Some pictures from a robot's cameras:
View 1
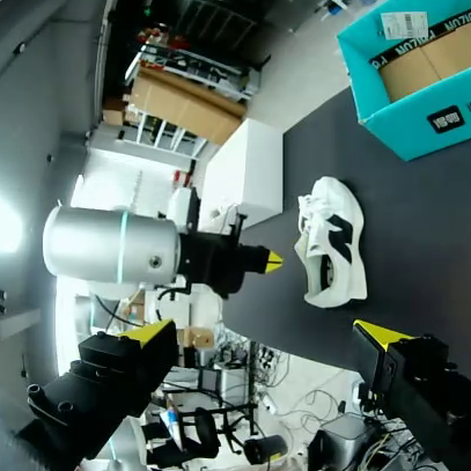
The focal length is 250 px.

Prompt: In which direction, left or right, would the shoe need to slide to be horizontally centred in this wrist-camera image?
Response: left

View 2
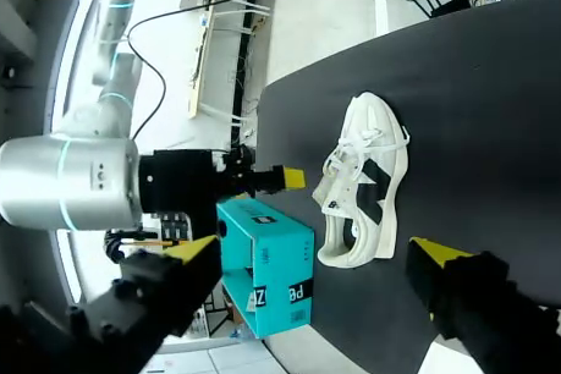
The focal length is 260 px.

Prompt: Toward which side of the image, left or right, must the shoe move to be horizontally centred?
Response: left

